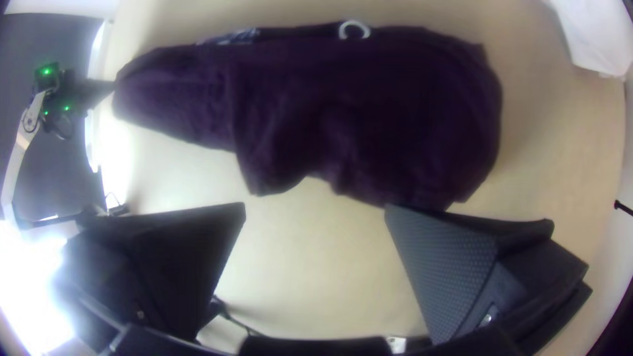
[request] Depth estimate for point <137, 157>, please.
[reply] Approximately 36.2 centimetres
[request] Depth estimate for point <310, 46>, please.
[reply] Approximately 16.9 centimetres
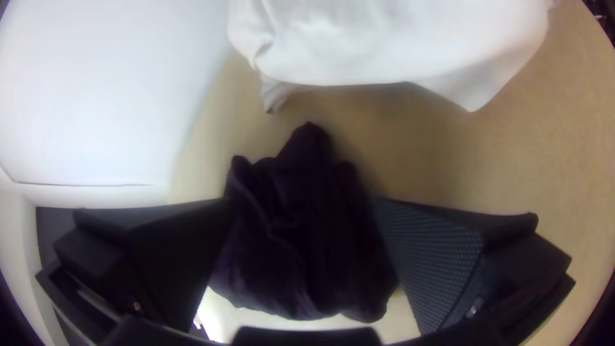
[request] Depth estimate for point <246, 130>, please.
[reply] Approximately 28.8 centimetres
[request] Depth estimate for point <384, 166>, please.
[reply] Approximately 15.4 centimetres
